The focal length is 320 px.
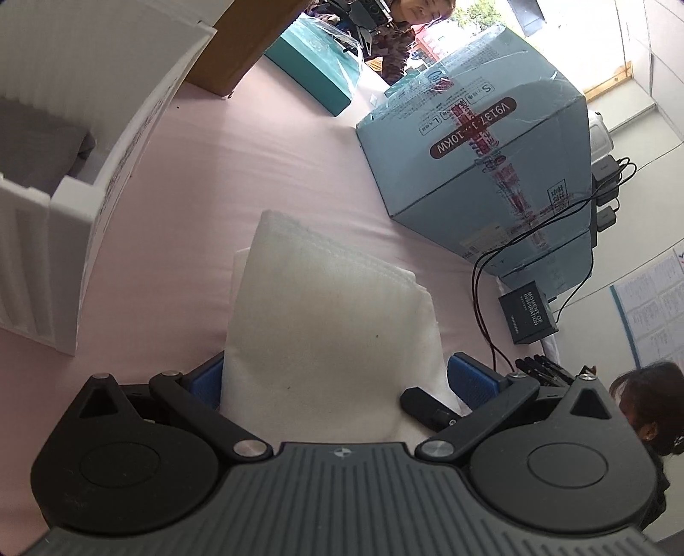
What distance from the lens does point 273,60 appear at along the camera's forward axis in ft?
1.127

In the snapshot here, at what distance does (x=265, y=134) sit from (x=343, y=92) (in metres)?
0.186

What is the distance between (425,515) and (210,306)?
140 mm

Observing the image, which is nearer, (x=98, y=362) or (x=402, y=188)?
(x=98, y=362)

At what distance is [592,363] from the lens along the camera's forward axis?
1796 millimetres

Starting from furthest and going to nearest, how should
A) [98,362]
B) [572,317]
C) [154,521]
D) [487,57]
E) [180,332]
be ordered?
[572,317]
[487,57]
[180,332]
[98,362]
[154,521]

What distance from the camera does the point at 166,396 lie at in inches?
3.05

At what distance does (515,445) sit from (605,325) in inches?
101.69

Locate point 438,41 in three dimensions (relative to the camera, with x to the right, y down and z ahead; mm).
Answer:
(1104, -2745, 2824)

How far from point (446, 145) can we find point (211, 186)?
10.13 inches

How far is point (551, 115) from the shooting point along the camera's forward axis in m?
0.247

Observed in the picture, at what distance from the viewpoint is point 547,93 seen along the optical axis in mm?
243

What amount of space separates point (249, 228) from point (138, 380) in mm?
119

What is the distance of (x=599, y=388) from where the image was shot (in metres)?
0.071

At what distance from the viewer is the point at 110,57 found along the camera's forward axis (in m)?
0.085

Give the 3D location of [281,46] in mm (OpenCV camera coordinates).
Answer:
(-80, -302, 331)

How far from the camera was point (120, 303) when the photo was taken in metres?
0.117

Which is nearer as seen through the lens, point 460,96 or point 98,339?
point 98,339

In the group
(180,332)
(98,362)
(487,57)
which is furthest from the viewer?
(487,57)

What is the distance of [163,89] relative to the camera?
0.068 meters

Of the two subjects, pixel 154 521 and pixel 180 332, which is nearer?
pixel 154 521

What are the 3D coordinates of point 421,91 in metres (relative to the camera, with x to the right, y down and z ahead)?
(0.100, -0.241, 0.353)

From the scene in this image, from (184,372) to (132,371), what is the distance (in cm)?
2.5
